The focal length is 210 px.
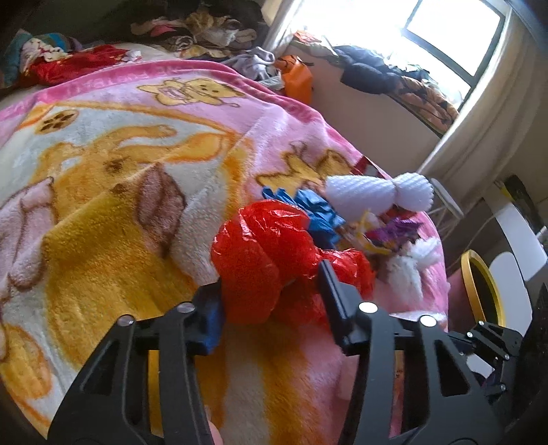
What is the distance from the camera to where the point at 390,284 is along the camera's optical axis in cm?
17.0

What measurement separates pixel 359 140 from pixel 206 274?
1622 millimetres

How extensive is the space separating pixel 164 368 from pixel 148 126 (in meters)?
0.294

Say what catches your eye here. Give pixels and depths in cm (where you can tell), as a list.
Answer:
- crumpled red plastic bag (260, 259): 9.4 cm
- blue bag (308, 212)
- pink cartoon blanket (120, 178)

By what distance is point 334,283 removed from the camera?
0.092m

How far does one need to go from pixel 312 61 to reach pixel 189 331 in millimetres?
1844

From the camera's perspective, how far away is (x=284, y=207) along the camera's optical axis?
11.8 cm

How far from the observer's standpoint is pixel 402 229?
0.167 meters

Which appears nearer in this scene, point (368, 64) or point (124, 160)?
point (124, 160)

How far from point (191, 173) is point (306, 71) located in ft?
4.686

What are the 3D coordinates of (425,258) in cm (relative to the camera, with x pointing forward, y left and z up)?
(20.7, -18.5, -4.9)

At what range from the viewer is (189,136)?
0.243 meters

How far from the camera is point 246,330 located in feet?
0.393

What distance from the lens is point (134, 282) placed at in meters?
0.114

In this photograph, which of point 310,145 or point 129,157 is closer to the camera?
point 129,157

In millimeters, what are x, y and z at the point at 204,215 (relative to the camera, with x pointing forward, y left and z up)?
(158, 54, 2)

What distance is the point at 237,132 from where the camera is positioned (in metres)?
0.285

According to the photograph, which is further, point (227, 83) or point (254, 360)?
point (227, 83)
